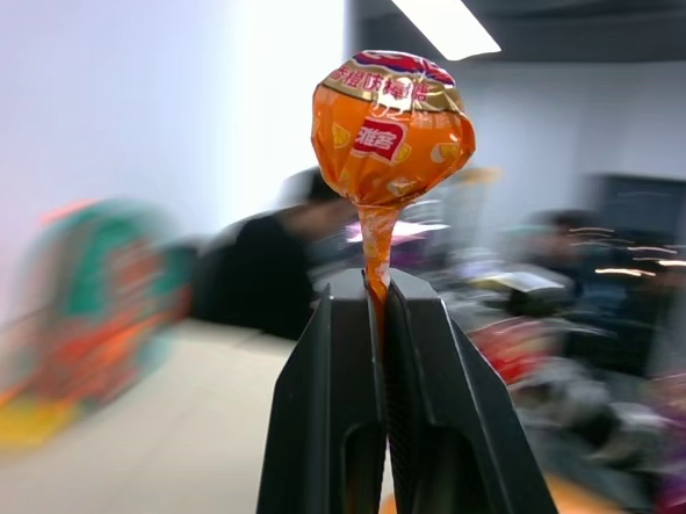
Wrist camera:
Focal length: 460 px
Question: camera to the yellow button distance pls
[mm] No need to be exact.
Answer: No yellow button visible.

